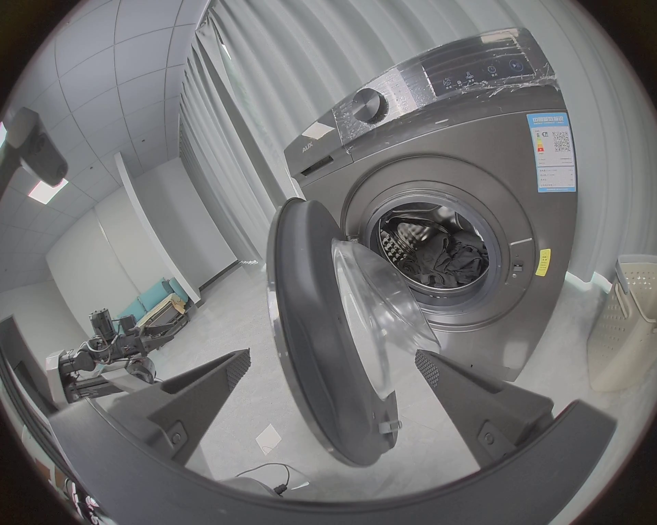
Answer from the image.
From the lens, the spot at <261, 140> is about 1.1 metres away.
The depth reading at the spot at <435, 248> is 0.5 metres.
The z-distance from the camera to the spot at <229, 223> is 2.4 metres.
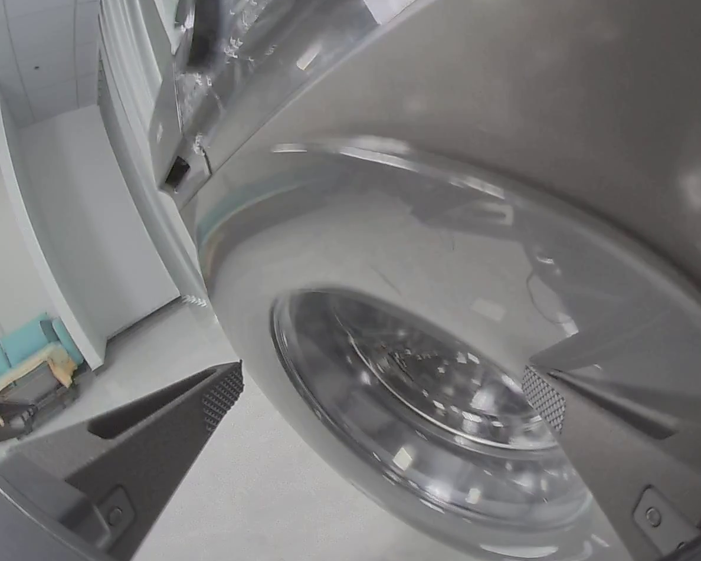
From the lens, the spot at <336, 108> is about 0.1 metres away.
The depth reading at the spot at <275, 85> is 0.1 metres.
